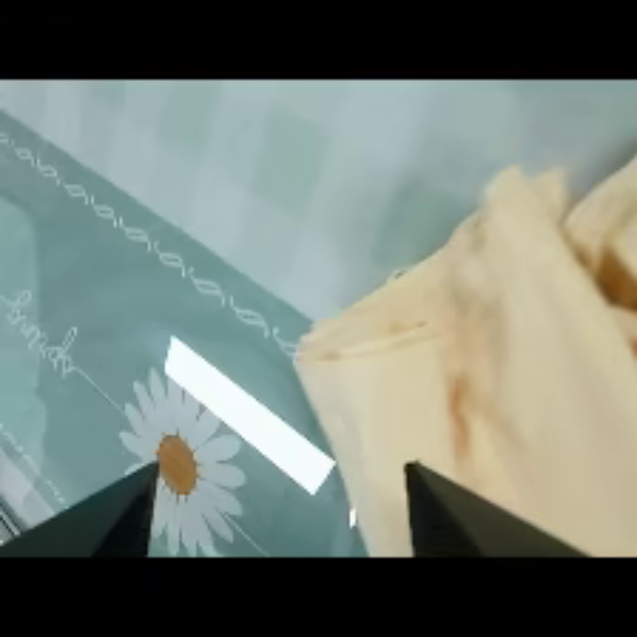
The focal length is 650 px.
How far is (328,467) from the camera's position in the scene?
13.54 inches

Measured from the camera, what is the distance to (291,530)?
37.0 centimetres

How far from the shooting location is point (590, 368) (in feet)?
0.791

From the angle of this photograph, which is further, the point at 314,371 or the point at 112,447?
the point at 112,447

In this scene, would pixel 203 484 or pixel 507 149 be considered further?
pixel 203 484

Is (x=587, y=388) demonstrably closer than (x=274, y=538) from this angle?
Yes

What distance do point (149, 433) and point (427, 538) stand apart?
12.04 inches

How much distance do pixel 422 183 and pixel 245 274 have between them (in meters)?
0.119

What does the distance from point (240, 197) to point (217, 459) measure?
0.160 meters

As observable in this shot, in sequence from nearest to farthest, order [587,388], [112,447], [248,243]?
[587,388] → [248,243] → [112,447]

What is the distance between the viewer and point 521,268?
25.4 centimetres

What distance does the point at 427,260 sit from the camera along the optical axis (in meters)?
0.281

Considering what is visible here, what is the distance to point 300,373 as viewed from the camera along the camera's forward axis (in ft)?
1.083

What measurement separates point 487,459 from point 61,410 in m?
0.368

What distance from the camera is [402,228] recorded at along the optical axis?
28.8cm

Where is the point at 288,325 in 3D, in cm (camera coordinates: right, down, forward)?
(0.6, -1.5, 34.5)

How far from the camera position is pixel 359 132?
293 mm

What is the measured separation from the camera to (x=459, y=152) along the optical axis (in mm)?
263

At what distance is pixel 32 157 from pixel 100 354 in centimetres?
16.2

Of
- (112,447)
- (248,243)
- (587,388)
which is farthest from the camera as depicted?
(112,447)

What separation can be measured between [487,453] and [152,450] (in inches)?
9.81

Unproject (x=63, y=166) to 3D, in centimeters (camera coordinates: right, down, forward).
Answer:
(-15.3, -13.6, 47.1)

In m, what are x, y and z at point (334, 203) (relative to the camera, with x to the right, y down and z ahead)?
(0.027, -0.072, 0.310)
